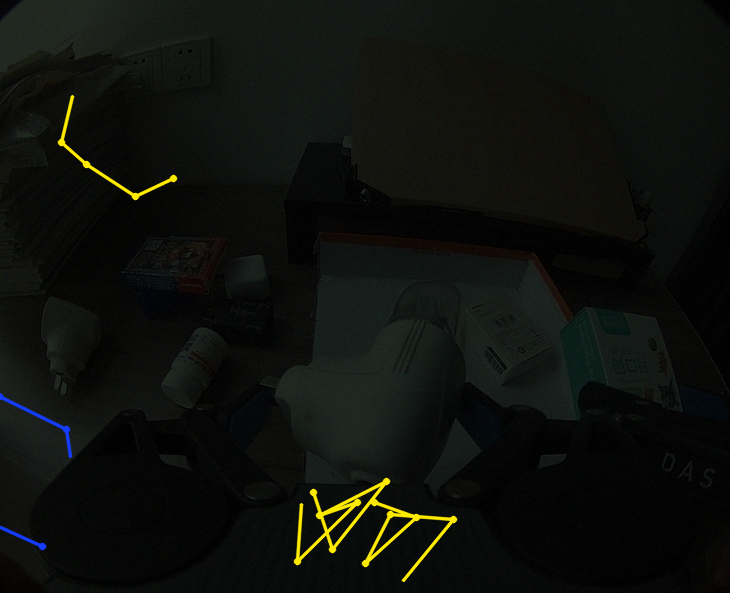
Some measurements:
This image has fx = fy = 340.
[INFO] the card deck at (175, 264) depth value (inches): 10.1
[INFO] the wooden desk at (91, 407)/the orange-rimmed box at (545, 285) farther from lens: orange-rimmed box
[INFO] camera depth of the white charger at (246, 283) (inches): 11.4
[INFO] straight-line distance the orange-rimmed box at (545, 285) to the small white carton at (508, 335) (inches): 3.2
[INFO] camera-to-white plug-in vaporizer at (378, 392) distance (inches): 4.0
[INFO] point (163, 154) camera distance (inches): 17.6
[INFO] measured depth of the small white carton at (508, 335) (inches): 10.6
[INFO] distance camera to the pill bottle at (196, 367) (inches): 8.5
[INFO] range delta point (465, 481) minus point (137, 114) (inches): -12.9
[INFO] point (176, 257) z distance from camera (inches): 10.4
